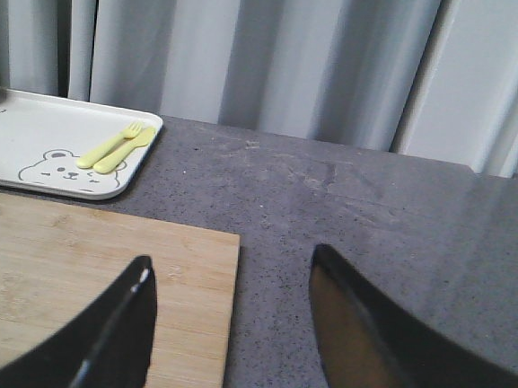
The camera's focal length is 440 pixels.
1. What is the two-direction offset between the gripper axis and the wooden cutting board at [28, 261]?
17.1 centimeters to the left; 13.7 centimeters down.
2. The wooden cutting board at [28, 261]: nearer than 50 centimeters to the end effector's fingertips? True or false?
True.
